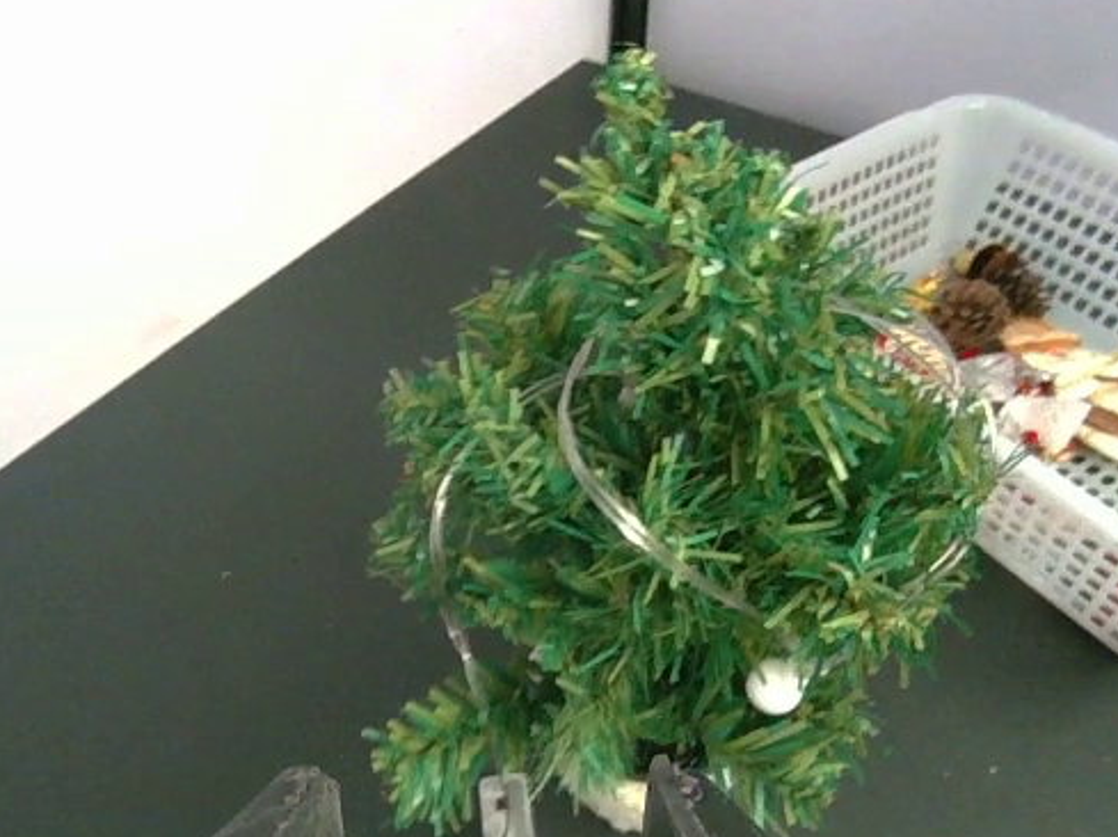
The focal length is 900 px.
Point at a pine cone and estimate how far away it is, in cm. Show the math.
Position in the image: (970, 314)
Endpoints: (936, 301), (999, 328)
Span in the image = sqrt((999 - 936)^2 + (328 - 301)^2) = 69 px
True span ≈ 4.0 cm
Depth = focal length * true span / span in the image = 900 * 4.0 / 69 = 52.2 cm
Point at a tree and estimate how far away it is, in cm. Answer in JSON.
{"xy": [801, 481], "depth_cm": 22.7}
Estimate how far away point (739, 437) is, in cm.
22.8
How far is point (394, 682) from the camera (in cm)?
45.8
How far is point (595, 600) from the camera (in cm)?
23.7
